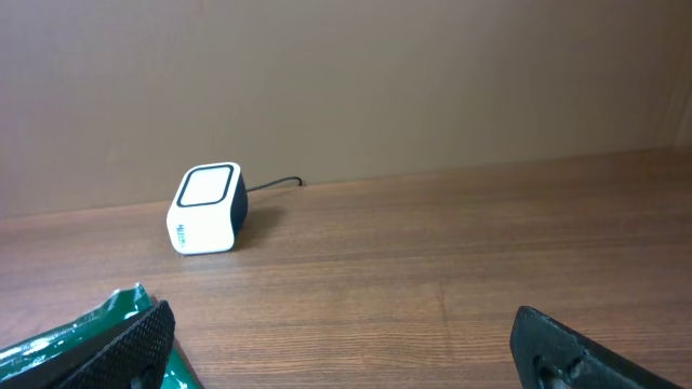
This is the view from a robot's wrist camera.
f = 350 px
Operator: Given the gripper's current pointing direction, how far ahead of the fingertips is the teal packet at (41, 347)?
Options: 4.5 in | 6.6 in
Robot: 6.6 in
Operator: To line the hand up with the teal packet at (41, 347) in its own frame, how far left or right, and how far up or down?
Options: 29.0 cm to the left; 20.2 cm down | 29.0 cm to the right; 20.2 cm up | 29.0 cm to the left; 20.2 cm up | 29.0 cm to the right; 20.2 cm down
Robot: 29.0 cm to the left; 20.2 cm down
